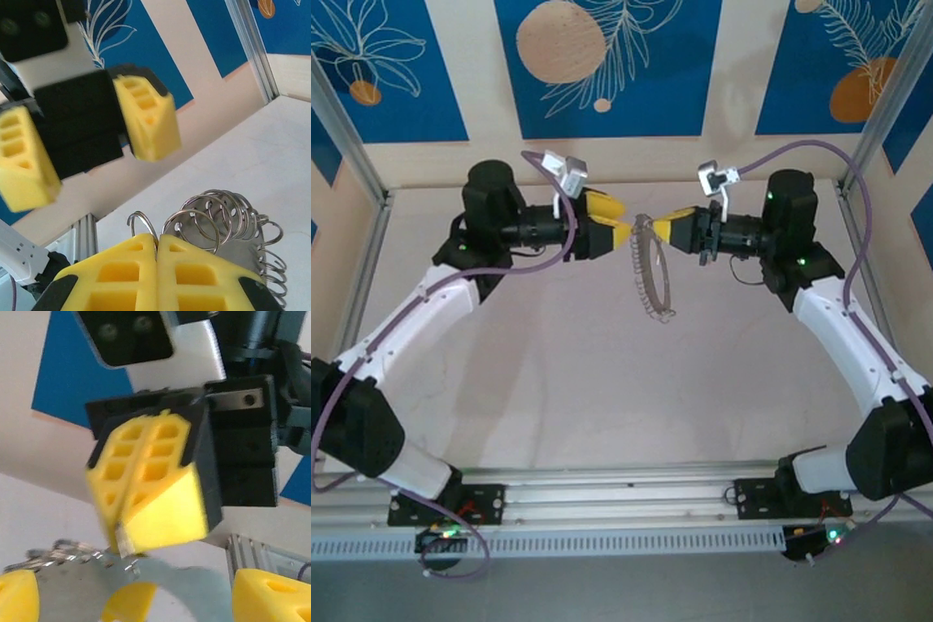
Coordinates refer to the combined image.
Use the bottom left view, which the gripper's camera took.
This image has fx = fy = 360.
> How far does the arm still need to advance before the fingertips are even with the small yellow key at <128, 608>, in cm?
3.1
